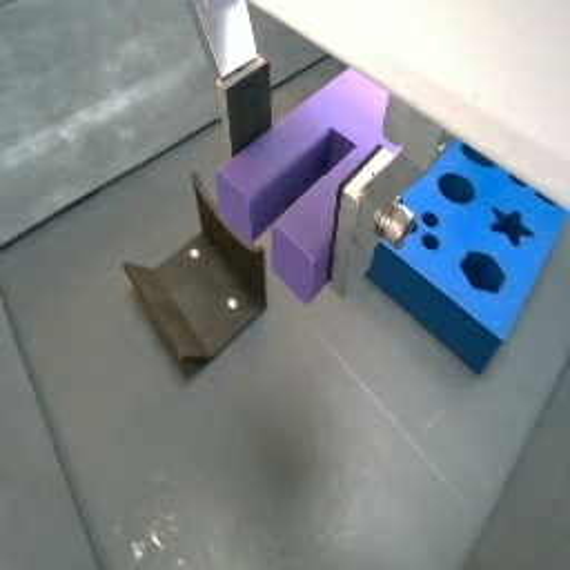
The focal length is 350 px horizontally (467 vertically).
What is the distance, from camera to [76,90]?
0.475 m

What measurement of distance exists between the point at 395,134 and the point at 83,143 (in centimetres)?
49.8

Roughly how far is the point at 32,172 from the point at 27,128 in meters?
0.044

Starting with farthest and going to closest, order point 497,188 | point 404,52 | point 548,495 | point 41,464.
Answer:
1. point 497,188
2. point 41,464
3. point 548,495
4. point 404,52

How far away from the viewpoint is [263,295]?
14.79 inches

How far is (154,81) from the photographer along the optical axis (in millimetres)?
520

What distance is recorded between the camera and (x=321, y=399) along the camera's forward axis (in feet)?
1.118

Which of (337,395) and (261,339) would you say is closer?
(337,395)

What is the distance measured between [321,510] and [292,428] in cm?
5.9

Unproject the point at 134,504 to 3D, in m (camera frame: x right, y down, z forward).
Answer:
(-0.124, 0.142, 0.297)

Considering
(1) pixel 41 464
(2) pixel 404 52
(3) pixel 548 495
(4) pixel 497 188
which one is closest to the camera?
(2) pixel 404 52

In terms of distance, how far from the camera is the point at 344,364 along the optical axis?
1.178 ft

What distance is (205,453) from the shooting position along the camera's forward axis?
1.040 feet

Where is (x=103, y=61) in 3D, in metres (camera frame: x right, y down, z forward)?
(-0.249, -0.239, 0.490)

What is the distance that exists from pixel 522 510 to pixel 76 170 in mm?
569

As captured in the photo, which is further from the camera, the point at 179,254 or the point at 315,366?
the point at 179,254

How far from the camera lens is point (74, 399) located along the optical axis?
34.3cm

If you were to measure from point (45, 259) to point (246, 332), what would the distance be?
0.885ft

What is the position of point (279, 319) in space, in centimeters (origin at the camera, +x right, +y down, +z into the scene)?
(0.1, 2.9, 38.6)

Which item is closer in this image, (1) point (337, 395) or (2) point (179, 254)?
(1) point (337, 395)

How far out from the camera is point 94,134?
483mm

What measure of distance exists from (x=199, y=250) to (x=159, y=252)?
53mm

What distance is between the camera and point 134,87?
0.507 meters
